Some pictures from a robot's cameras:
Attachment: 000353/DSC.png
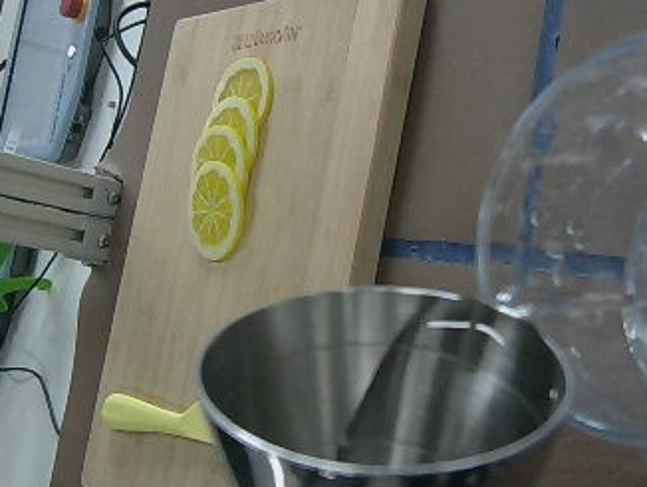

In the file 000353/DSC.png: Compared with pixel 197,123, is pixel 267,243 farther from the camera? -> No.
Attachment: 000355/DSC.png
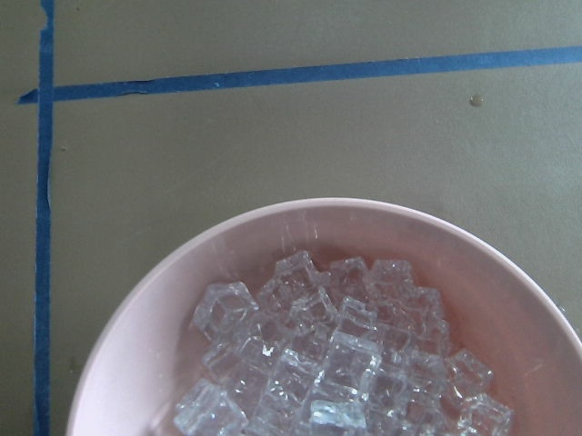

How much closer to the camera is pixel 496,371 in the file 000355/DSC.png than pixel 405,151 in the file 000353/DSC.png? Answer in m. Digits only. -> 0.265
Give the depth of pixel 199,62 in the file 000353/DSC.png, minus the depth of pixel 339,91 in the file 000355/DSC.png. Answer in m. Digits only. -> 0.346
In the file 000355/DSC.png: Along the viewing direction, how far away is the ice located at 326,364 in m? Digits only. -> 0.205
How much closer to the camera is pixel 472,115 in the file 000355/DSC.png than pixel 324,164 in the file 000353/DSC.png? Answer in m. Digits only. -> 0.231
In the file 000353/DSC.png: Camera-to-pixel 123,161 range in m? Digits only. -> 0.691
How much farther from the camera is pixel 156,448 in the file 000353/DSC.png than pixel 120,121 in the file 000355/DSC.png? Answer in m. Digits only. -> 0.294
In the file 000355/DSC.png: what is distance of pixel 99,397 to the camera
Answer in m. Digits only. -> 0.168
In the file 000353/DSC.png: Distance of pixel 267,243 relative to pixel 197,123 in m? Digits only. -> 0.124
